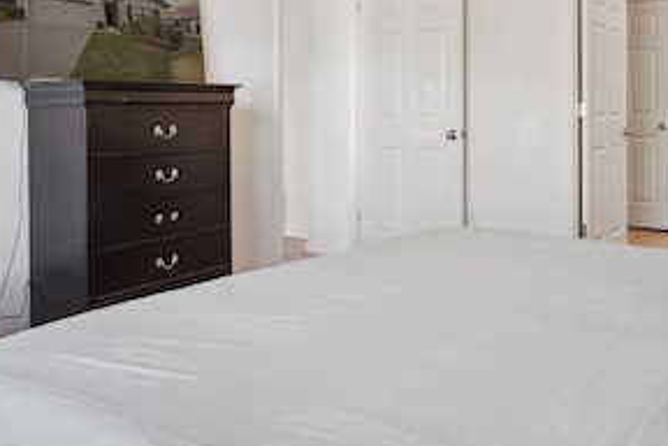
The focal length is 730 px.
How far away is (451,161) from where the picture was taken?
481 centimetres

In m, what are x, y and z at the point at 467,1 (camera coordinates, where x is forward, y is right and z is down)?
(4.70, 0.90, -1.50)

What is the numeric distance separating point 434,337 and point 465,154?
354 cm

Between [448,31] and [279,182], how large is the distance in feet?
4.93

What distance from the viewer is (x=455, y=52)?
15.4 feet

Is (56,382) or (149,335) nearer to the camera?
(56,382)

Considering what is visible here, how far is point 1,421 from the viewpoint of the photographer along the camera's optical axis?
3.86 feet

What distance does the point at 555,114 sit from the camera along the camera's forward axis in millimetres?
4426

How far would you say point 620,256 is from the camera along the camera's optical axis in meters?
2.08

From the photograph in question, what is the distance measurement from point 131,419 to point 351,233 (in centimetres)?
433

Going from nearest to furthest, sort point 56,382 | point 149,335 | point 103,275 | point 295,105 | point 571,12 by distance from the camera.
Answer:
1. point 56,382
2. point 149,335
3. point 103,275
4. point 571,12
5. point 295,105

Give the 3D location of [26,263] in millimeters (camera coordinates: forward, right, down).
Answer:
(3361, -1345, 160)

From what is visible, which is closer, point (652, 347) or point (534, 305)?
point (652, 347)

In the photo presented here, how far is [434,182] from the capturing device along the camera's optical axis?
4.89m

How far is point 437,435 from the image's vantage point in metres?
1.00

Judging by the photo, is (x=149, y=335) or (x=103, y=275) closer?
(x=149, y=335)

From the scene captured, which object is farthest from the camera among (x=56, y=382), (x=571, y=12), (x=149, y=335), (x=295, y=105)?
(x=295, y=105)

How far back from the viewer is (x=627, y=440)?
0.95 metres

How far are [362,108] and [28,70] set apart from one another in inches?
100

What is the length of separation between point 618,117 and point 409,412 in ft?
14.4

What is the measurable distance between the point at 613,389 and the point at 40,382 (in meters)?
0.89

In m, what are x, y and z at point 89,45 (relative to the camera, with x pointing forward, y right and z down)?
(3.43, -1.15, -0.85)

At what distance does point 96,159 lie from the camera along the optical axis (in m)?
2.98
